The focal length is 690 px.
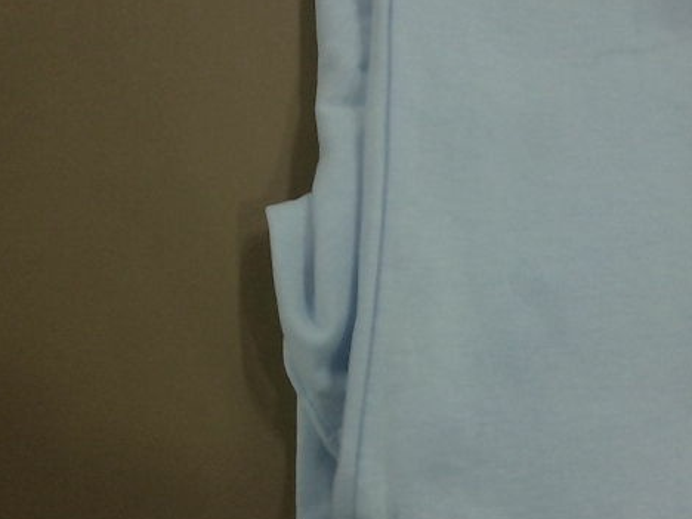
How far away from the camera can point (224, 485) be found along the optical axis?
0.180 m

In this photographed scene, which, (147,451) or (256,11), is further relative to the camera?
(256,11)

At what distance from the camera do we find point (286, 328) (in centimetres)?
17.9

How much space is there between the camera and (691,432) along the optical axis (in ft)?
0.626

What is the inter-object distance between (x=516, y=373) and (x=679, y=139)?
3.50 inches

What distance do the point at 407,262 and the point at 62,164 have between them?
10.3 cm

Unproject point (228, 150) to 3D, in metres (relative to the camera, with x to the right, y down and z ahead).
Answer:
(-0.035, -0.032, 0.201)

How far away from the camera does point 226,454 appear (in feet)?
0.597

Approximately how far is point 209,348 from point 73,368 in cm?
3.7

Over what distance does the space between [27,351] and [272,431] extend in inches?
2.75

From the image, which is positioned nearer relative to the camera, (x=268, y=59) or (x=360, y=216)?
(x=360, y=216)

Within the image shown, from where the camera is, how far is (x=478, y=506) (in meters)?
0.178

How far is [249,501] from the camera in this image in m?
0.179

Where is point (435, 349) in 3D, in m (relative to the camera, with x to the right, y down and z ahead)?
(0.023, 0.024, 0.182)

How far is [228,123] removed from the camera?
0.667 ft

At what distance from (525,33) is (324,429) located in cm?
13.3

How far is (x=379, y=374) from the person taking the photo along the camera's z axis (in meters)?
0.178

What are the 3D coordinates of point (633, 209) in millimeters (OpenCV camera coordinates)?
(83, -15, 202)

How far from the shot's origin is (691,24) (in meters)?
0.218

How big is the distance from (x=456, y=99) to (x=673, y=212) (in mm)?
71
